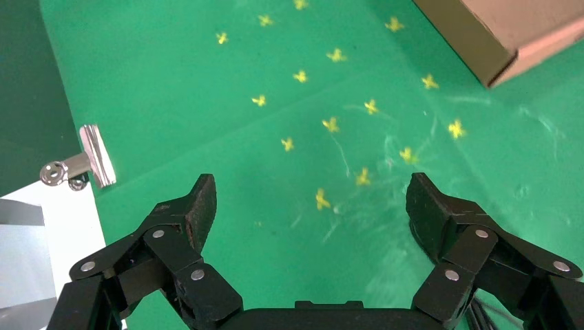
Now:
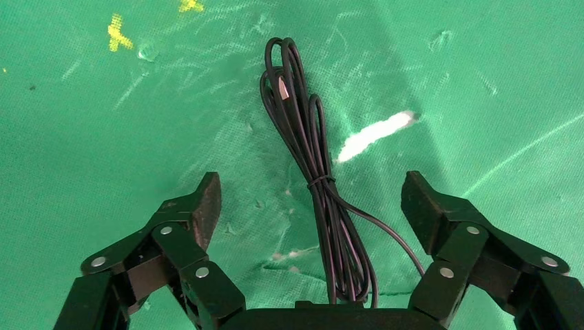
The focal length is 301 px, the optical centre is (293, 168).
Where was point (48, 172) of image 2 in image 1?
[284, 284]
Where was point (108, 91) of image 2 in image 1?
[318, 233]
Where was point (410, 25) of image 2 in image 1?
[498, 183]
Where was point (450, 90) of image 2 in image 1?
[535, 222]
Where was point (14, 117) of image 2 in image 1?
[265, 251]
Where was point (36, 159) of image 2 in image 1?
[277, 276]
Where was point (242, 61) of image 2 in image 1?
[397, 211]
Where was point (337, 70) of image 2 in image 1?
hidden
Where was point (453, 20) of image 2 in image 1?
[526, 178]
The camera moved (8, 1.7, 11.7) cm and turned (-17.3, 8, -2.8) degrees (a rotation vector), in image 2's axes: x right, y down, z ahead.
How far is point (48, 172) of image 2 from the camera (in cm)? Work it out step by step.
Match in image 1: (284, 284)
Lens distortion: small
Corrected for the turn = (284, 284) rotated by (17.3, -8, 2.8) degrees = (240, 187)
Disparity in x = 240 − 48 = 192 px
Pixels from centre = 240 − 293 = -53 px
Depth = (focal length × move right − pixels from centre × move ahead) ÷ disparity = (301 × 8 − (-53) × 11.7) ÷ 192 = (2408 − (-620.1)) ÷ 192 = 3028.1 ÷ 192 = 15.8 cm
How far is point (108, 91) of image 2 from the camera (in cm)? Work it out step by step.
Match in image 1: (318, 233)
Lens distortion: small
Corrected for the turn = (318, 233) rotated by (17.3, -8, 2.8) degrees = (275, 141)
Disparity in x = 275 − 108 = 167 px
Pixels from centre = 275 − 293 = -18 px
Depth = (focal length × move right − pixels from centre × move ahead) ÷ disparity = (301 × 8 − (-18) × 11.7) ÷ 167 = (2408 − (-210.6)) ÷ 167 = 2618.6 ÷ 167 = 15.7 cm
